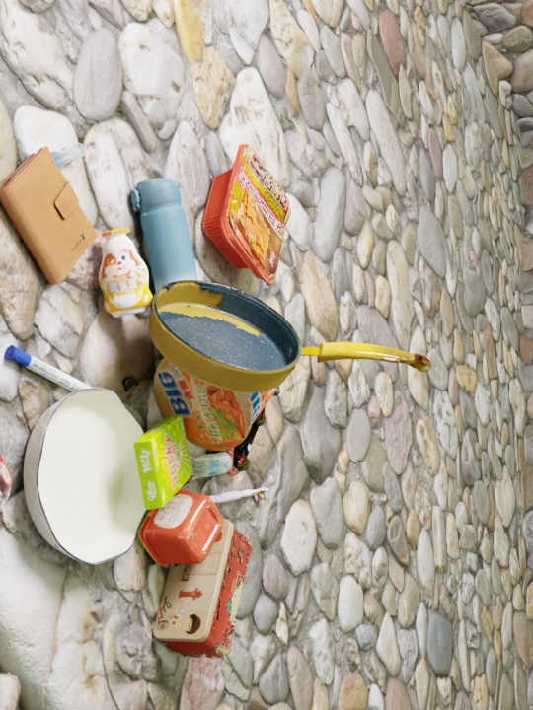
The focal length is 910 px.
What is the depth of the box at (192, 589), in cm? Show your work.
Edge pixels: (226, 520), (194, 656)
Real size ≈ 18.5 cm
Size in the image = sqrt((226 - 194)^2 + (656 - 520)^2) = 140 px
Distance from the camera = focal length * real size / size in the image = 910 * 18.5 / 140 = 120.2 cm
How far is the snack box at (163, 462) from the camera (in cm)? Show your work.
Edge pixels: (157, 423), (170, 499)
Real size ≈ 9.7 cm
Size in the image = sqrt((170 - 157)^2 + (499 - 423)^2) = 77 px
Distance from the camera = focal length * real size / size in the image = 910 * 9.7 / 77 = 114.6 cm
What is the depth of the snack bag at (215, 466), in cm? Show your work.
Edge pixels: (191, 467), (233, 462)
Real size ≈ 5.9 cm
Size in the image = sqrt((233 - 191)^2 + (467 - 462)^2) = 42 px
Distance from the camera = focal length * real size / size in the image = 910 * 5.9 / 42 = 127.8 cm
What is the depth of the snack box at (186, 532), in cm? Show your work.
Edge pixels: (138, 530), (221, 530)
Real size ≈ 10.7 cm
Size in the image = 221 - 138 = 83 px
Distance from the camera = focal length * real size / size in the image = 910 * 10.7 / 83 = 117.3 cm
